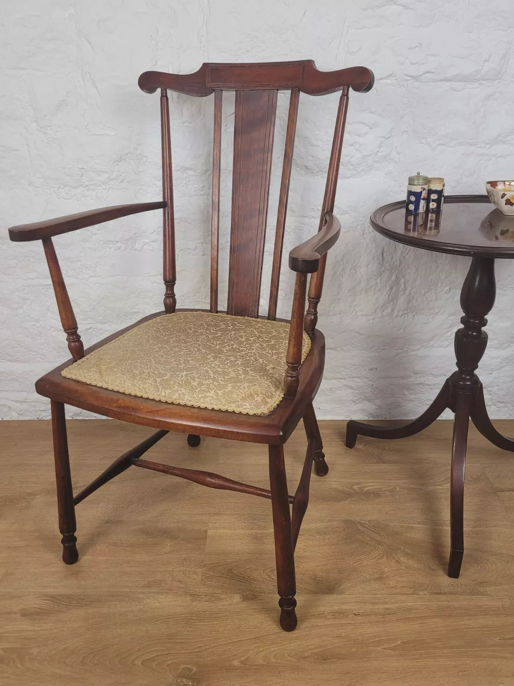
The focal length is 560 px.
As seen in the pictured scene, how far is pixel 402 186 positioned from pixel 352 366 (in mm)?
617

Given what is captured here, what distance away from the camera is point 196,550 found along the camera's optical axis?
1413 mm

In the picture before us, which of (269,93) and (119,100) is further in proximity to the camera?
(119,100)

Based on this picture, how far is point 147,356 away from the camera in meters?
1.23

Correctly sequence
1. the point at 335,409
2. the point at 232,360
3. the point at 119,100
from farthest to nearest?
the point at 335,409, the point at 119,100, the point at 232,360

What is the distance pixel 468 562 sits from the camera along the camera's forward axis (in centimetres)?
137

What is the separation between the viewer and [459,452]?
1426 millimetres

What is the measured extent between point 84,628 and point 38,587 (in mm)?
180

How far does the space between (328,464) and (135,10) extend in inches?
56.7

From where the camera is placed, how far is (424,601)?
1253mm

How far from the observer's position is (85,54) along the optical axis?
163cm

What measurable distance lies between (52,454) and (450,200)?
4.77 feet

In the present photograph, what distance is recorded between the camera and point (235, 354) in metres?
1.22

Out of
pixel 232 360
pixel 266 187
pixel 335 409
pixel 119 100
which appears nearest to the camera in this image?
pixel 232 360

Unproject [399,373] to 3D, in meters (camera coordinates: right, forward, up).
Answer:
(0.50, 1.95, -0.11)

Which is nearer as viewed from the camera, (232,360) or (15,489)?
(232,360)

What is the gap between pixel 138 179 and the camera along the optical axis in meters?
1.74

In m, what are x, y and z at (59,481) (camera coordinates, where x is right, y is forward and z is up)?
(-0.46, 1.31, -0.32)

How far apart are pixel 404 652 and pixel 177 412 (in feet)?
2.21

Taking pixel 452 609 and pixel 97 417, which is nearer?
pixel 452 609

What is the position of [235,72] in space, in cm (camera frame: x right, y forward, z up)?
(-5, 140, 67)

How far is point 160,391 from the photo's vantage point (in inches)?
43.7

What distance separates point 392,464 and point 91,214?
1143 mm
